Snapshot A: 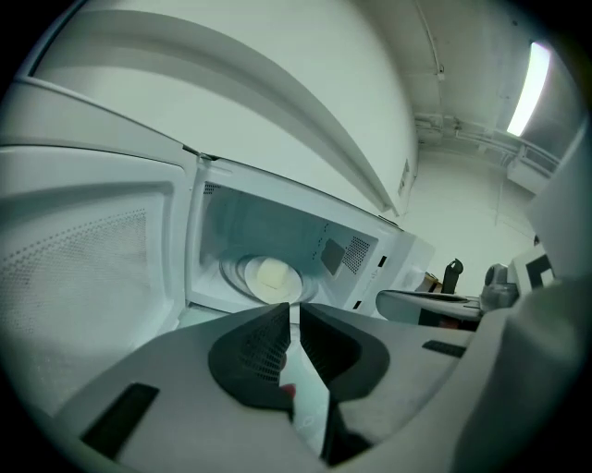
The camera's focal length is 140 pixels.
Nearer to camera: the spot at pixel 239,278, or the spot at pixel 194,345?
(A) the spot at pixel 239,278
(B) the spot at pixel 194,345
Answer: B
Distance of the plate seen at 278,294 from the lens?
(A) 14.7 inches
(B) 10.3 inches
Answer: B
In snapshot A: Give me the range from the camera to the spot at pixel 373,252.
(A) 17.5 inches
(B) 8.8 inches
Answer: B
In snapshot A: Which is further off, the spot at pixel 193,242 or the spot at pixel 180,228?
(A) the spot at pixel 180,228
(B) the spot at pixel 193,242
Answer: B
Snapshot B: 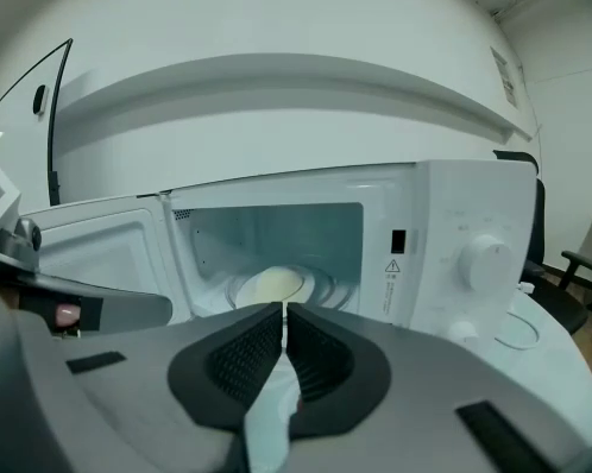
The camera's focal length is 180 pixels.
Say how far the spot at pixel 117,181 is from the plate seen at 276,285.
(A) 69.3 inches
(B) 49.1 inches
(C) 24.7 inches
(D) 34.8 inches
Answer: D
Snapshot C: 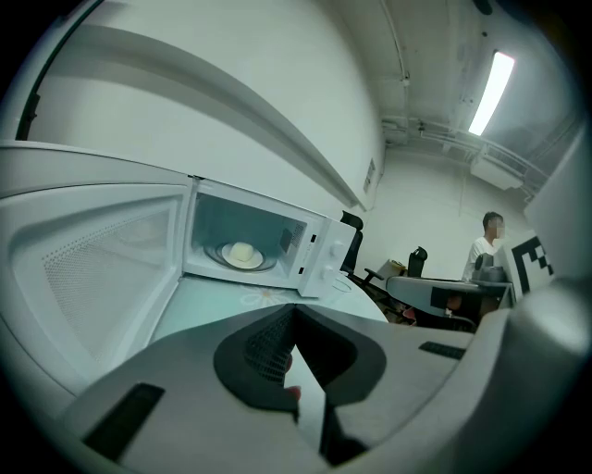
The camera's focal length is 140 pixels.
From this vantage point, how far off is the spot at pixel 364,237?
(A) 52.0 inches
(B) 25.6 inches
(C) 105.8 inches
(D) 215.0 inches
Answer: C
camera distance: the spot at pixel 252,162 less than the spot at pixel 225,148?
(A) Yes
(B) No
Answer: B
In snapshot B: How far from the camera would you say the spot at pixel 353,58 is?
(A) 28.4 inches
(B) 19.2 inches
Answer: B
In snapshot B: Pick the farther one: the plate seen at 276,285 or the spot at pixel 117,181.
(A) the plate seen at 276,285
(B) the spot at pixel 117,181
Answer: B
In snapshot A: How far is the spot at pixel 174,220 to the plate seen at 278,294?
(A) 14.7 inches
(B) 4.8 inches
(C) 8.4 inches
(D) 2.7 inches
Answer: C
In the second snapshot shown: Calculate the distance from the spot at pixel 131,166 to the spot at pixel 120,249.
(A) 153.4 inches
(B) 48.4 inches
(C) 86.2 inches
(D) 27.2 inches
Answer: D
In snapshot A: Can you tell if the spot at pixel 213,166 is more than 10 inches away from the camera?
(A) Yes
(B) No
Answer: B
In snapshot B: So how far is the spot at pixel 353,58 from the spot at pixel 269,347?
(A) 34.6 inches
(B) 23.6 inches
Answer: A
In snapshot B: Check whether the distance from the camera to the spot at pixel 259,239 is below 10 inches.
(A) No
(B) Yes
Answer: A
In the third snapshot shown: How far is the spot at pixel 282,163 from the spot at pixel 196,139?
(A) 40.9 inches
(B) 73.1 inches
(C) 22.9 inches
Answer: C
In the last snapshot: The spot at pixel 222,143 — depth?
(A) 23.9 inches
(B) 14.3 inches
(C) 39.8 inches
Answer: A
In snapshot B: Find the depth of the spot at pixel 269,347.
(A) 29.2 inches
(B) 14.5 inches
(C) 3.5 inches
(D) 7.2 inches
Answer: C
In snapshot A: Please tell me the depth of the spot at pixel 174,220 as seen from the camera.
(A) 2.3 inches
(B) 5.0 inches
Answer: B
